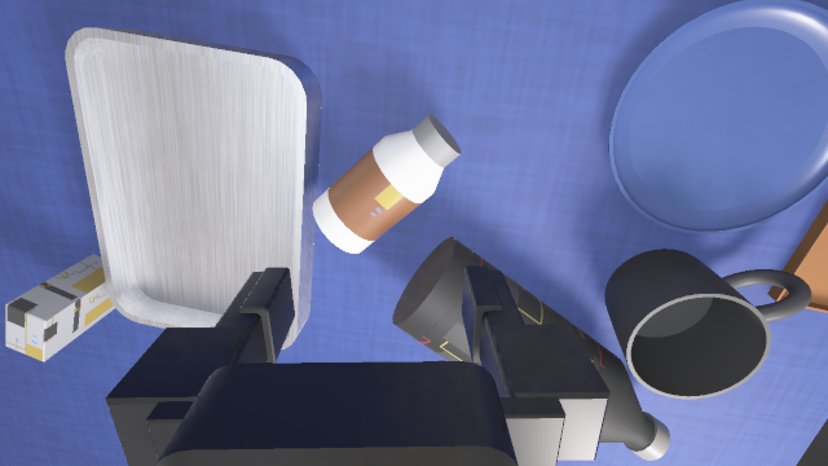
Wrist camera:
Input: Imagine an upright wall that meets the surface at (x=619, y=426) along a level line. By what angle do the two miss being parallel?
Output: About 58°
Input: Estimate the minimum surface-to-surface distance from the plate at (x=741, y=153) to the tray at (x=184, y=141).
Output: About 18 cm
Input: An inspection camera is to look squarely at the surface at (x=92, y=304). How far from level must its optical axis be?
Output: About 0°
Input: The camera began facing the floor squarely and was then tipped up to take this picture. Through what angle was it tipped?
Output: About 25°
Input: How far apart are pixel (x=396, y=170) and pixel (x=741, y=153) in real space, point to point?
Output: About 21 cm
